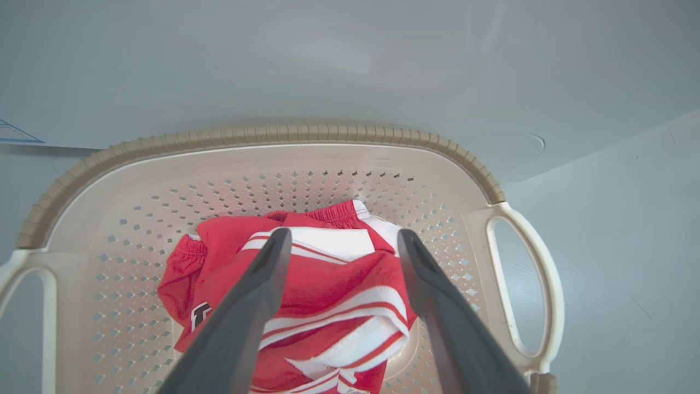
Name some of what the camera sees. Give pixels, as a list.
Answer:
- label (13,133)

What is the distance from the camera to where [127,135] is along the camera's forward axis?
17.7cm

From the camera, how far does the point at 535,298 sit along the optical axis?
40.0 centimetres

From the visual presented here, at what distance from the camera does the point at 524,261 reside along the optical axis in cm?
40.5

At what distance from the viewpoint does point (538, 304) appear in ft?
1.32
